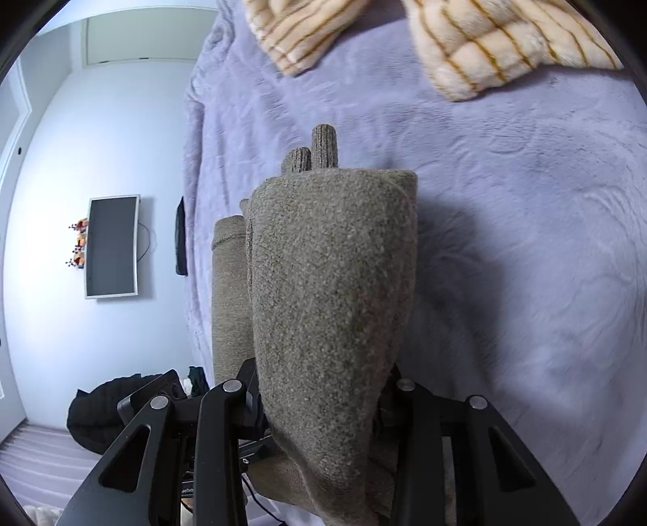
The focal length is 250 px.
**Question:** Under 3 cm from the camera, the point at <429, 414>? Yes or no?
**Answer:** no

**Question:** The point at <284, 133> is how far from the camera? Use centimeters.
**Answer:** 19.3 cm

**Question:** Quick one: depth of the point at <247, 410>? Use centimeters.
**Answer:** 7.5 cm

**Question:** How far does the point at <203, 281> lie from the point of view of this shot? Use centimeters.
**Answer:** 58.2 cm

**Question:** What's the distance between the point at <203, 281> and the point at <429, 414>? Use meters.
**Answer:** 0.612 m

